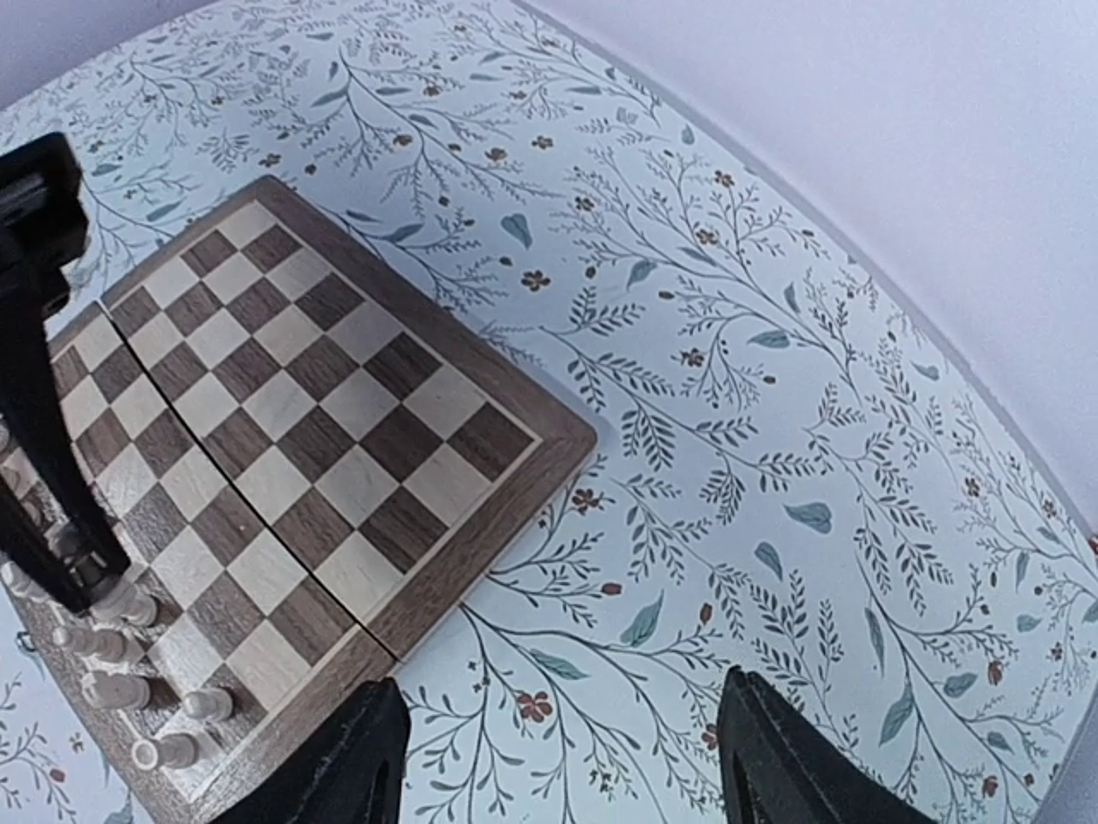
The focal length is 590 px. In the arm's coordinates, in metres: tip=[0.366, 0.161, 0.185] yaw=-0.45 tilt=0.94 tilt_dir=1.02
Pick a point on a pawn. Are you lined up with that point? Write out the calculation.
Pawn: at (174, 751)
Spot straight below the gripper: (510, 700)
Gap right in the image ≈ -0.145 m
Gap up in the image ≈ -0.036 m
Image right, in the arm's axes = (cos(yaw), sin(yaw)) = (cos(-0.45), sin(-0.45)) = (0.900, -0.435)
Image up, in the arm's axes = (-sin(yaw), cos(yaw)) = (0.435, 0.900)
Move = gap right · image right + gap up · image up = -0.145 · (0.900, -0.435) + (-0.036) · (0.435, 0.900) = (-0.146, 0.031) m
Goal = tip + move = (0.366, 0.161) + (-0.146, 0.031) = (0.220, 0.192) m
Distance to move = √((-0.146)² + 0.031²) = 0.149 m
Lined up (within 0.02 m)? 0.149 ≥ 0.02, so no
